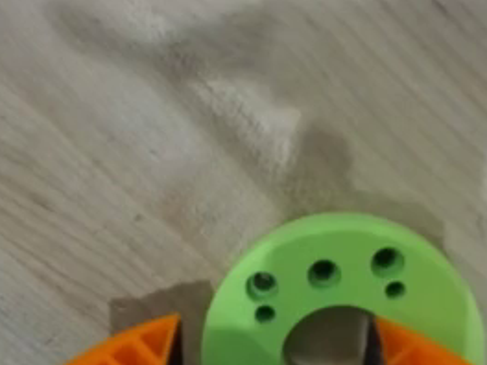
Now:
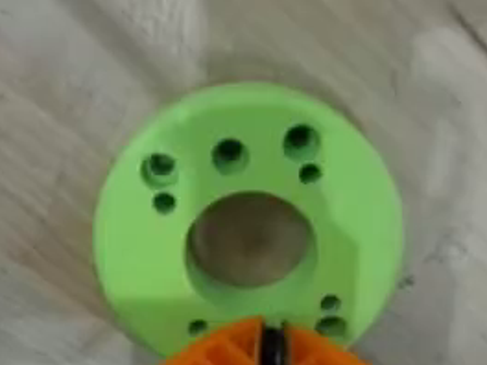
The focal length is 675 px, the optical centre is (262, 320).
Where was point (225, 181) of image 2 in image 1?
[319, 296]
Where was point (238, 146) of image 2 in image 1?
[331, 266]
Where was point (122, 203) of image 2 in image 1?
[227, 312]
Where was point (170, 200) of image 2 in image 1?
[270, 311]
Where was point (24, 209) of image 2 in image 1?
[145, 312]
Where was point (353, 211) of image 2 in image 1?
[438, 334]
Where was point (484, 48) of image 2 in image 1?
out of view
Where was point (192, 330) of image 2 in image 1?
out of view
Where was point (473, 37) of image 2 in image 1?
out of view
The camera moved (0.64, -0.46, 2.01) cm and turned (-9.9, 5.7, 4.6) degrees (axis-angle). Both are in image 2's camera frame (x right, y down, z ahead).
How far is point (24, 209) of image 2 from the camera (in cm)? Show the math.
In image 1: (145, 312)
Lens distortion: small
With the camera's turn undone = (145, 312) rotated by (9.9, -5.7, -4.6) degrees = (67, 205)
Disparity in x = 67 − 24 = 43 px
Pixels from centre = 67 − 262 = -195 px
Depth = (focal length × move right − pixels from centre × move ahead) / disparity = (675 × 0.64 − (-195) × 2.01) / 43 = (432 − (-391.95)) / 43 = 823.95 / 43 = 19.2 cm
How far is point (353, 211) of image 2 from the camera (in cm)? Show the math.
In image 1: (438, 334)
Lens distortion: small
With the camera's turn undone = (438, 334) rotated by (9.9, -5.7, -4.6) degrees = (365, 206)
Disparity in x = 365 − 353 = 12 px
Pixels from centre = 365 − 262 = 103 px
Depth = (focal length × move right − pixels from centre × move ahead) / disparity = (675 × 0.64 − 103 × 2.01) / 12 = (432 − 207.03) / 12 = 224.97 / 12 = 18.7 cm
